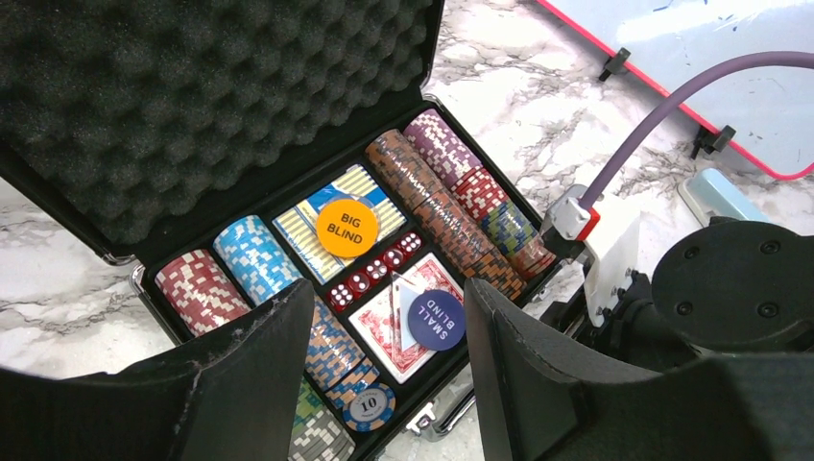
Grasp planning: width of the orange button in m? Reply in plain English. Around 0.05 metres, I'd say.
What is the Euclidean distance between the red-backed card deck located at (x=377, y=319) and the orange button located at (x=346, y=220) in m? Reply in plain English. About 0.08 metres.
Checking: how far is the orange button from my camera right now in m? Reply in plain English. Its depth is about 0.33 metres.
